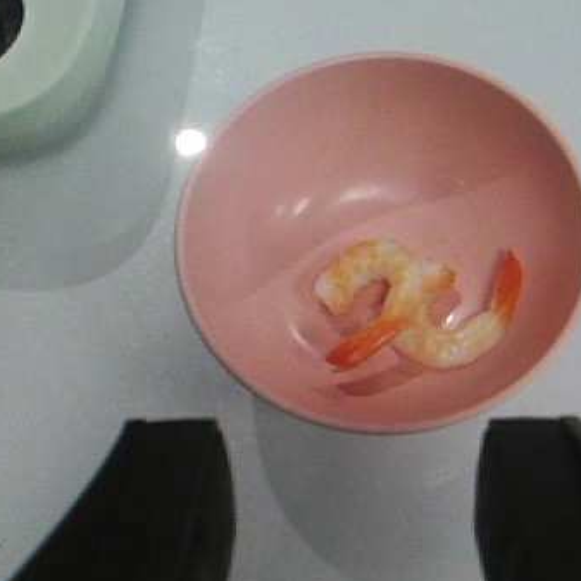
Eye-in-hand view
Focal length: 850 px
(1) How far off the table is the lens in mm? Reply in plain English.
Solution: The lens's height over the table is 303 millimeters.
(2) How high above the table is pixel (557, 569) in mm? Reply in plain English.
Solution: Relative to the table, the height of pixel (557, 569) is 211 millimeters.
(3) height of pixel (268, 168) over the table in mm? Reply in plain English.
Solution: Measured up from the table, pixel (268, 168) is at 38 millimeters.
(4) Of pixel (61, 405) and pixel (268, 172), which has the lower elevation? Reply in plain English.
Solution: The one that's lower is pixel (61, 405).
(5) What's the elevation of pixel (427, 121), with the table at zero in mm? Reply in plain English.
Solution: Relative to the table, the height of pixel (427, 121) is 39 millimeters.
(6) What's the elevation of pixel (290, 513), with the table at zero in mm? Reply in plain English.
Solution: Measured up from the table, pixel (290, 513) is at 0 millimeters.
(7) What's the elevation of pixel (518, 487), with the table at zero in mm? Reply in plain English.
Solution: Pixel (518, 487) is 201 millimeters above the table.
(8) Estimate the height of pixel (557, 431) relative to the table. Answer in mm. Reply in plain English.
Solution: Measured up from the table, pixel (557, 431) is at 194 millimeters.
